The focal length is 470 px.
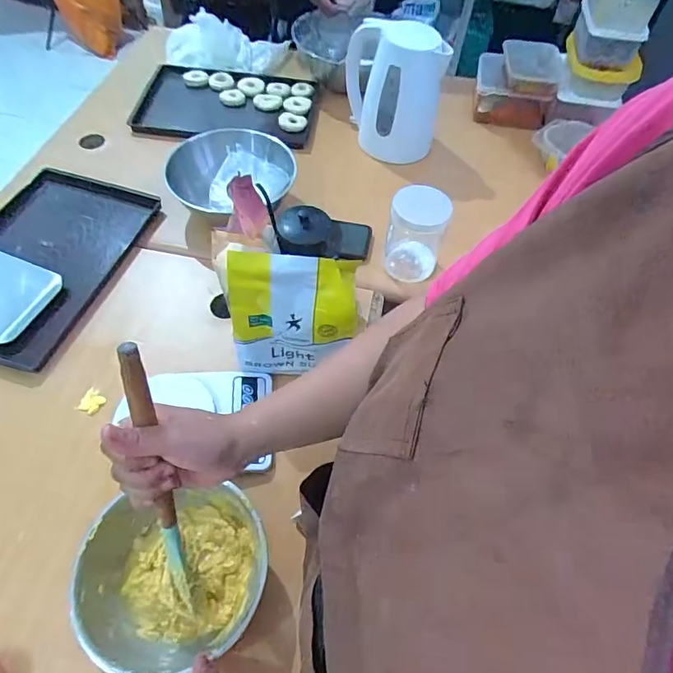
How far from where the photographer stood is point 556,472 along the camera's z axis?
18.2cm

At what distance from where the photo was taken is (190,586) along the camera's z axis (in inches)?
17.32

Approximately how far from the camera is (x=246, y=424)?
38.9 centimetres

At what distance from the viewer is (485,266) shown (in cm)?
24.8

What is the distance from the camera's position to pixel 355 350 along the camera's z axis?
417 millimetres

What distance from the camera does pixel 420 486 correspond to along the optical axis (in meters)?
0.221

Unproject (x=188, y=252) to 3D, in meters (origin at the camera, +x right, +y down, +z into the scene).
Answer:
(-0.255, -0.146, 0.815)

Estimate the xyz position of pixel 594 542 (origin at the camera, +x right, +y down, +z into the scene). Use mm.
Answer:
(91, 72, 166)

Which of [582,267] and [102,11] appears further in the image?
[102,11]

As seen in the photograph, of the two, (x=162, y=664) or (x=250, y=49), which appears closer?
(x=162, y=664)

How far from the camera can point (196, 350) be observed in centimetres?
76.0

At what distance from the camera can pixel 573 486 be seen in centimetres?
17.6

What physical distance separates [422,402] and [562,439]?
2.62 inches

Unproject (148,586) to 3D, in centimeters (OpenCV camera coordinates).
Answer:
(-20.1, 26.7, 50.4)

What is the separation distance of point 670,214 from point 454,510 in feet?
0.484

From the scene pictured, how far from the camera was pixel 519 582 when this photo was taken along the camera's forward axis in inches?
6.97

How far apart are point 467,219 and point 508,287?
78.8 centimetres

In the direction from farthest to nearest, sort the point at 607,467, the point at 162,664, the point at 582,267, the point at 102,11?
the point at 102,11, the point at 162,664, the point at 582,267, the point at 607,467

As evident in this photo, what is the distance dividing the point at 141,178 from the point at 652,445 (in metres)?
1.097

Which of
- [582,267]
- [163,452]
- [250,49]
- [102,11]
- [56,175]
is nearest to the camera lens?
[582,267]

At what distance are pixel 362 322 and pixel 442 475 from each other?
53.1 centimetres

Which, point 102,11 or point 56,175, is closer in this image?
point 56,175

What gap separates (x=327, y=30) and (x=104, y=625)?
1235mm
